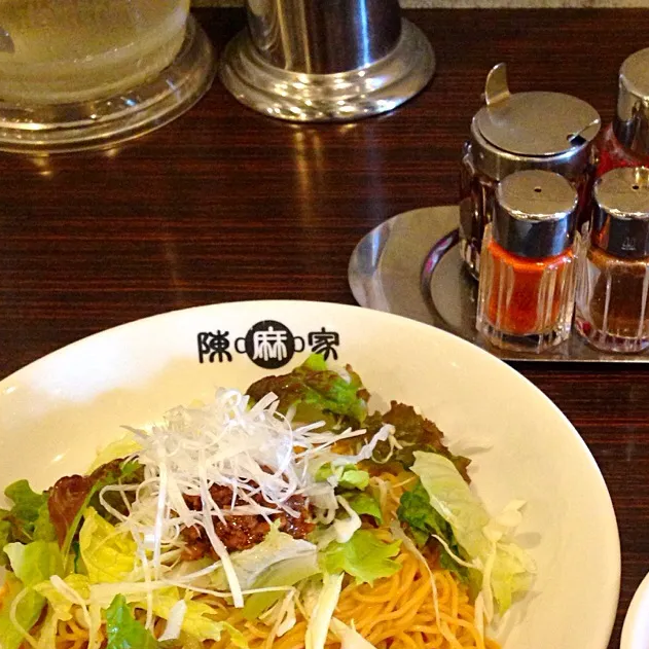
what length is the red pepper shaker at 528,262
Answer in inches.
3.1
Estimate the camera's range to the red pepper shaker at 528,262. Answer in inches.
26.2
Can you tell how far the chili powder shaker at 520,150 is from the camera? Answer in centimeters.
67.6
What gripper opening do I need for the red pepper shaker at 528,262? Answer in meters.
0.041
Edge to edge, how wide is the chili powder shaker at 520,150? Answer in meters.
0.064
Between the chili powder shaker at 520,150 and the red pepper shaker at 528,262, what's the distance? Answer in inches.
2.1
